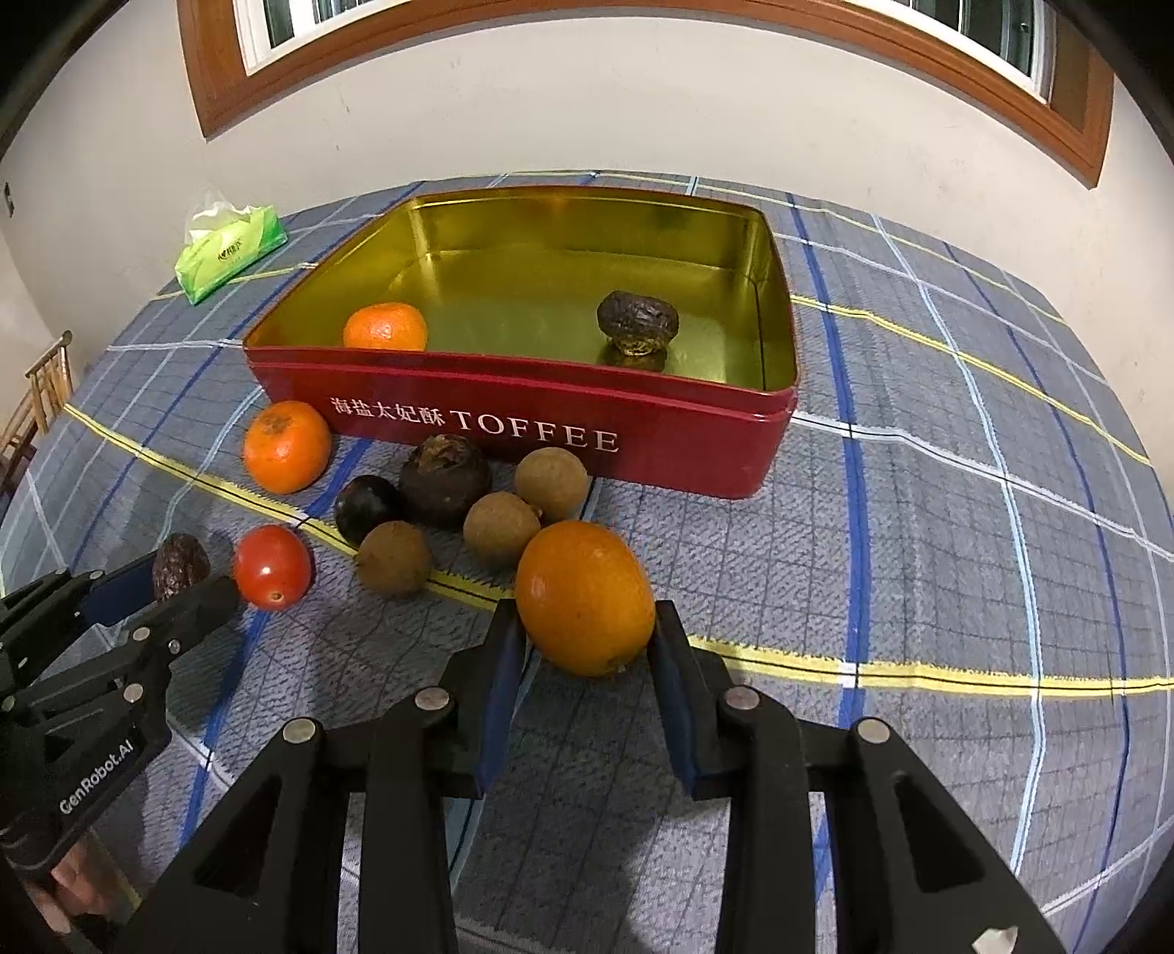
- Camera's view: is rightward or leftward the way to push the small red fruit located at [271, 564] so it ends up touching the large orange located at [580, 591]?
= rightward
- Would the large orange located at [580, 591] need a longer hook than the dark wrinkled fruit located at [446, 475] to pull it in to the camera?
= no
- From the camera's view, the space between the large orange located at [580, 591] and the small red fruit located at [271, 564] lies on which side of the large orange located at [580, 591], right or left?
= left
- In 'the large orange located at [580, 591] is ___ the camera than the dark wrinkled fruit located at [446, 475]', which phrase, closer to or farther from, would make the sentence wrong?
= farther from
